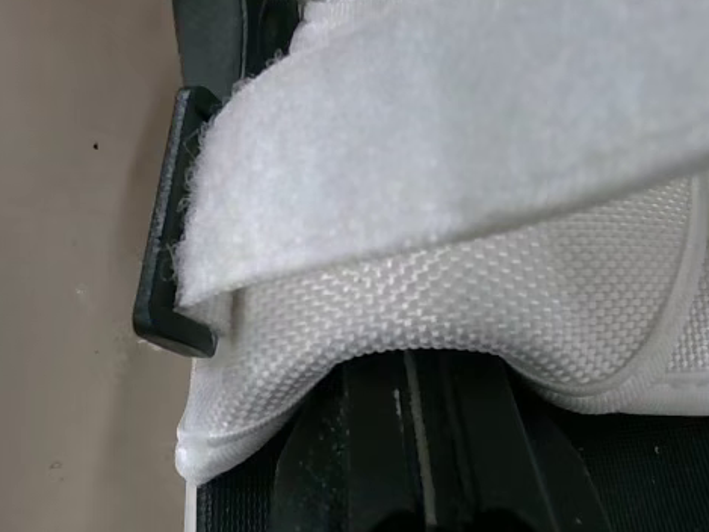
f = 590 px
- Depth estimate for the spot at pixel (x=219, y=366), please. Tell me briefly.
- From the viewpoint of this photo, the spot at pixel (x=219, y=366) is 73 mm away.
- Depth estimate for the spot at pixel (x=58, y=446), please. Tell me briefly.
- From the viewpoint of this photo, the spot at pixel (x=58, y=446) is 98 mm away.
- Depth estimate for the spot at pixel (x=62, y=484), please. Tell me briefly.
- From the viewpoint of this photo, the spot at pixel (x=62, y=484) is 95 mm away.
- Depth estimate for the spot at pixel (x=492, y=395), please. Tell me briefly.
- From the viewpoint of this photo, the spot at pixel (x=492, y=395) is 63 mm away.
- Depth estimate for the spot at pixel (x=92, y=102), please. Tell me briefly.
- From the viewpoint of this photo, the spot at pixel (x=92, y=102) is 135 mm away.
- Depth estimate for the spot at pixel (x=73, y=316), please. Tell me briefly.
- From the viewpoint of this photo, the spot at pixel (x=73, y=316) is 110 mm away.
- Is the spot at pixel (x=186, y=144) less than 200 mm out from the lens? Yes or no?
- Yes
